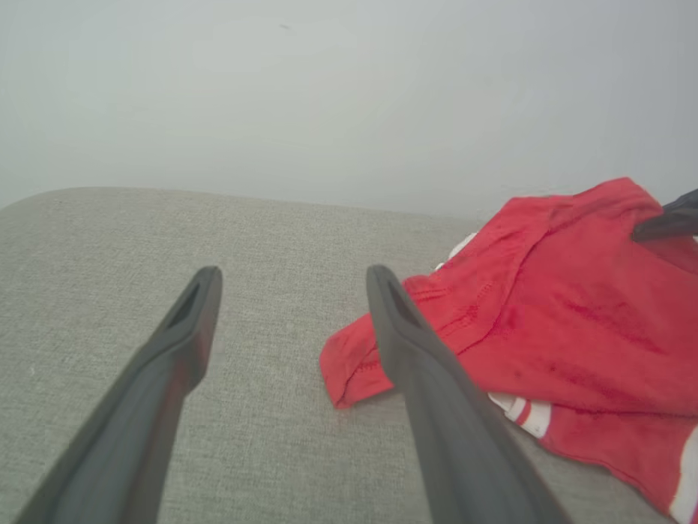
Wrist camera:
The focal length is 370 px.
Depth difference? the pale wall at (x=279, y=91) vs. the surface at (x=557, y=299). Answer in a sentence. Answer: The distance from the camera to the pale wall at (x=279, y=91) minus the distance to the surface at (x=557, y=299) comes out to 254 millimetres.
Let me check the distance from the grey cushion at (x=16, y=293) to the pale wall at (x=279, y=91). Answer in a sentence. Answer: The distance separating the grey cushion at (x=16, y=293) and the pale wall at (x=279, y=91) is roughly 390 millimetres.
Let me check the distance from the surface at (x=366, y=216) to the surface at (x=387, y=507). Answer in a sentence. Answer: The segment joining the surface at (x=366, y=216) and the surface at (x=387, y=507) has a length of 275 millimetres.
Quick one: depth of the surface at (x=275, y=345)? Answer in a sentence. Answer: The estimated depth of the surface at (x=275, y=345) from the camera is 224 millimetres.
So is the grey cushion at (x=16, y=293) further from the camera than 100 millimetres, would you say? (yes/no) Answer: yes
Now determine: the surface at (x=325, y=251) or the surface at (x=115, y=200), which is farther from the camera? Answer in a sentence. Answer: Ranking the surface at (x=325, y=251) and the surface at (x=115, y=200) by depth, the farther comes out as the surface at (x=115, y=200).
